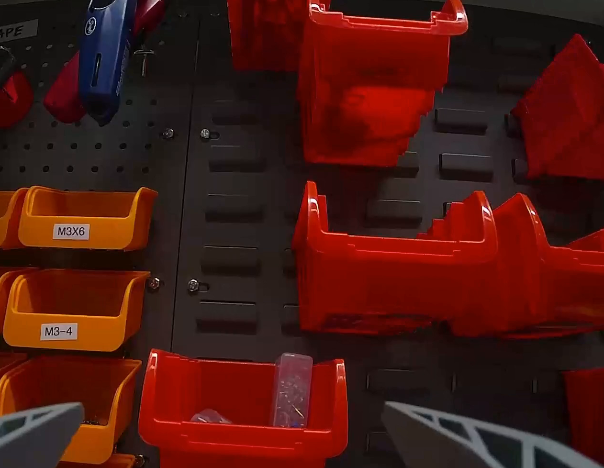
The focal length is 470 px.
* **far object pixel 570,344 vs pixel 439,42:** pixel 570,344
* **pixel 309,73 depth (from camera):** 13.9 inches
* **closer to camera (pixel 296,107 vs pixel 436,294):** pixel 436,294
* **viewer distance to pixel 102,347:** 11.7 inches
* **measured depth of pixel 488,150:** 18.6 inches
